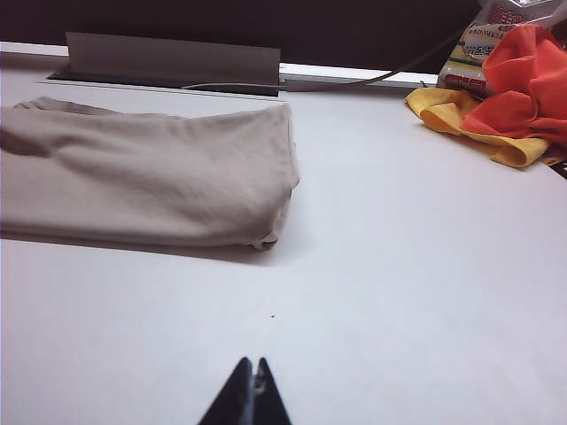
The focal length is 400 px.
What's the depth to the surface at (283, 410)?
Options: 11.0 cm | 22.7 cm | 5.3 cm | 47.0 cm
22.7 cm
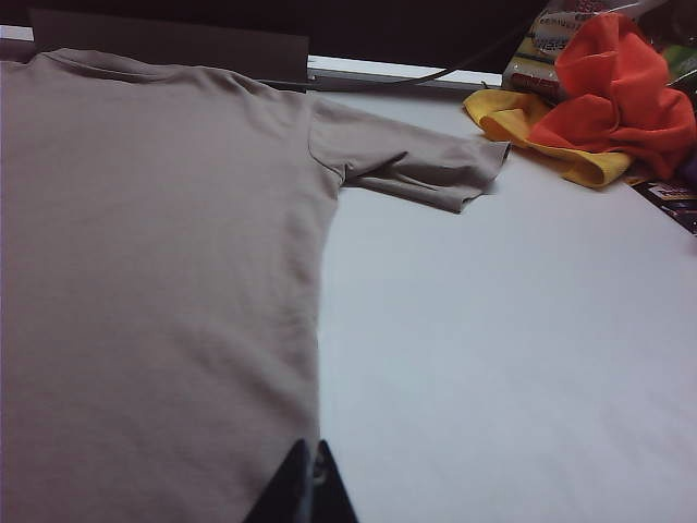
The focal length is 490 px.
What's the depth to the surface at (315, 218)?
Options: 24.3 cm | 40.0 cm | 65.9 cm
40.0 cm
